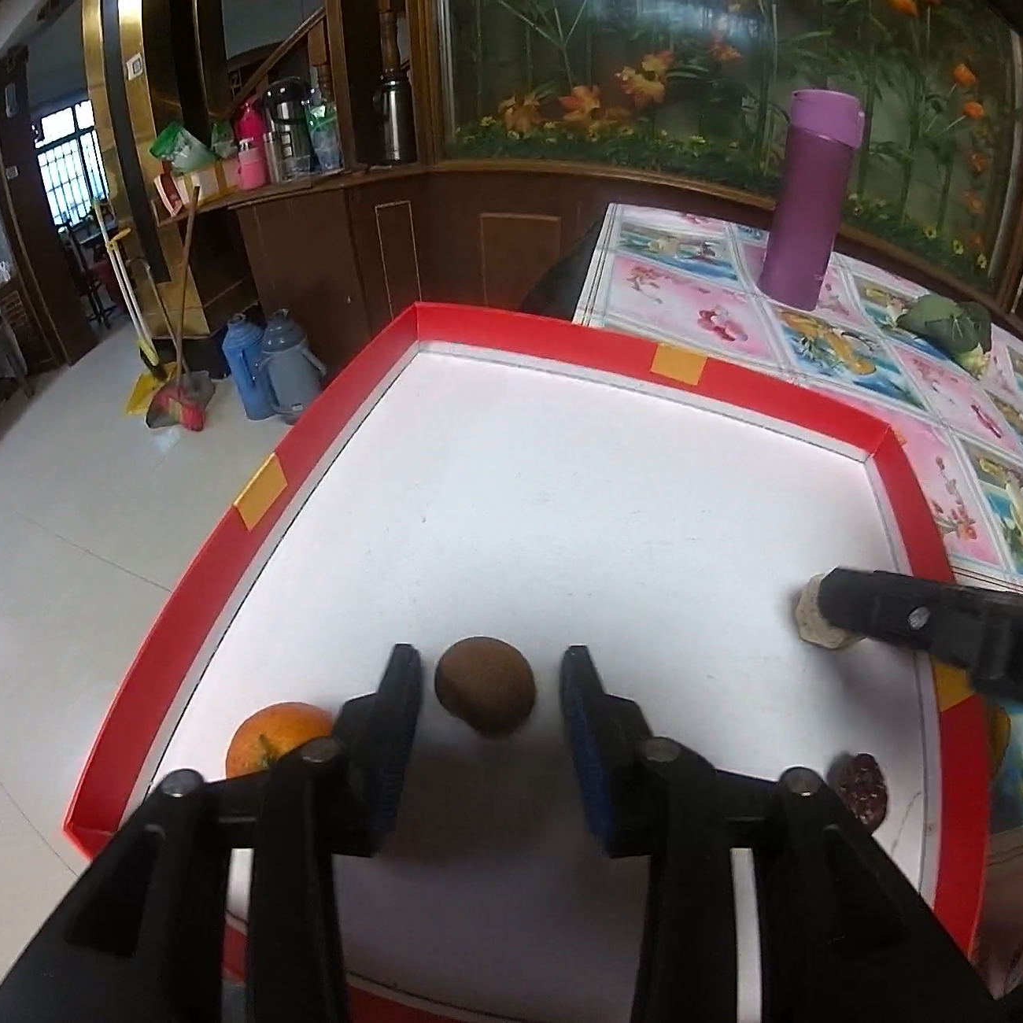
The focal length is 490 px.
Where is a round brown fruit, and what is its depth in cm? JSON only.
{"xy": [486, 685], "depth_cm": 10.7}
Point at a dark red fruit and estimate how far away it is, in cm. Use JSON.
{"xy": [862, 788], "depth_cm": 9.1}
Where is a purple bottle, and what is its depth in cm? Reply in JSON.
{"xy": [807, 201], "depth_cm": 26.3}
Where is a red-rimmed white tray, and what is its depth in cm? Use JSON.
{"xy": [654, 347], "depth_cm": 19.9}
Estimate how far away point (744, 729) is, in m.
0.117
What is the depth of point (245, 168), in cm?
103.2
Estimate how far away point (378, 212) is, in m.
1.064
